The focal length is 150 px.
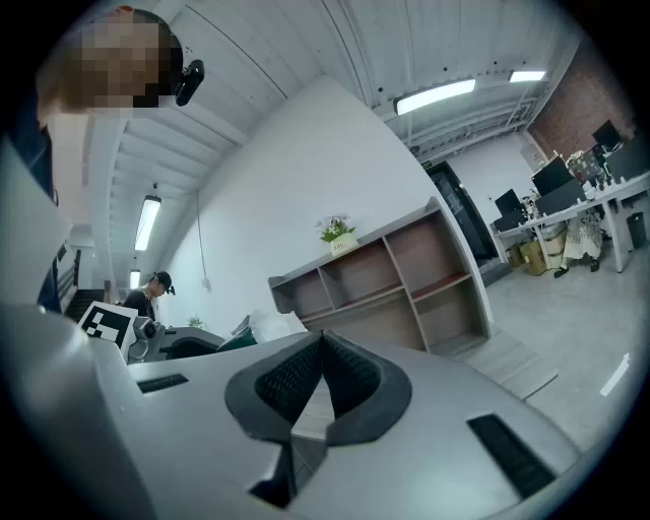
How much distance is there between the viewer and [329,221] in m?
0.641

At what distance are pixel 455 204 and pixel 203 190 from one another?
3.965 metres

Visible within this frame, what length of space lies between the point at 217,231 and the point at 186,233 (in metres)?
0.968

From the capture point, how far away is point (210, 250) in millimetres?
1312

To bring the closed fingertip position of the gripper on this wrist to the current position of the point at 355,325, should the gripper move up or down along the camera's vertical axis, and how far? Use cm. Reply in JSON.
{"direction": "down", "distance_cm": 29.3}

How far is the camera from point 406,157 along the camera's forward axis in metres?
0.655

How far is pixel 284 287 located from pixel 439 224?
0.836 m

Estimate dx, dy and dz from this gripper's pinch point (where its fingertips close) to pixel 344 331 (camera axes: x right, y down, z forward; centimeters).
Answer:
(10.2, 33.6, 64.2)

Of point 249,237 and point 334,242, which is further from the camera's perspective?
point 249,237

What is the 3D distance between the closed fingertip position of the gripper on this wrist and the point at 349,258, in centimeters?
66.7

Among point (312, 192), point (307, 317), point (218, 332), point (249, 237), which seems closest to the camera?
point (307, 317)

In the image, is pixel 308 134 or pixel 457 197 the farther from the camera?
pixel 457 197

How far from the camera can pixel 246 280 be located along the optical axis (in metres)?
1.061

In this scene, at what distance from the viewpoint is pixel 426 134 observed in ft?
6.102

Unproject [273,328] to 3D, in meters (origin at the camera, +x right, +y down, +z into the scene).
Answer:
(-0.059, 0.081, 0.159)

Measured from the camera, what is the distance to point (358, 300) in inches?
26.52

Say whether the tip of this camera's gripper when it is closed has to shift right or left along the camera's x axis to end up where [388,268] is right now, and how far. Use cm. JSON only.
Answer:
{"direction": "right", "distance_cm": 29.6}

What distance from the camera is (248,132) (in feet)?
4.031

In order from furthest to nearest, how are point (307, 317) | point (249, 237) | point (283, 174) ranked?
point (249, 237)
point (283, 174)
point (307, 317)

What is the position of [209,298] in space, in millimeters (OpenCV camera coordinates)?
(-1171, 414, 1298)

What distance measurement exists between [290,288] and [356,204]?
59.7 cm

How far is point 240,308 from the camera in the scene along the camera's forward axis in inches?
42.78

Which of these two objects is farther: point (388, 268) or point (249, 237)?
point (249, 237)

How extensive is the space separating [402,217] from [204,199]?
202.0 cm

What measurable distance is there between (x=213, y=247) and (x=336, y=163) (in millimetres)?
1323

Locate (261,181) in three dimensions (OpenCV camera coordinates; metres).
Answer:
(-0.497, -0.580, 1.056)

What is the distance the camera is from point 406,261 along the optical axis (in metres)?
0.649
